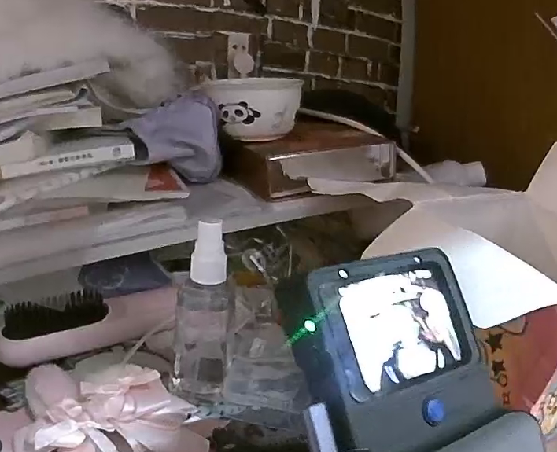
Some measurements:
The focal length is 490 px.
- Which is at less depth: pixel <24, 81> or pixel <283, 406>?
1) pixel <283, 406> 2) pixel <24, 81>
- 1) pixel <283, 406>
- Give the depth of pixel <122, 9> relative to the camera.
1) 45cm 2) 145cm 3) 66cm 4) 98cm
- 3) 66cm
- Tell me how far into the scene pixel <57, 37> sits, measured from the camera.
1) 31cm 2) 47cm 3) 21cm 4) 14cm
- 2) 47cm
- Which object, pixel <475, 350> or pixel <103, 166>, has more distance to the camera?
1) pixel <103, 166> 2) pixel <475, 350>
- 1) pixel <103, 166>
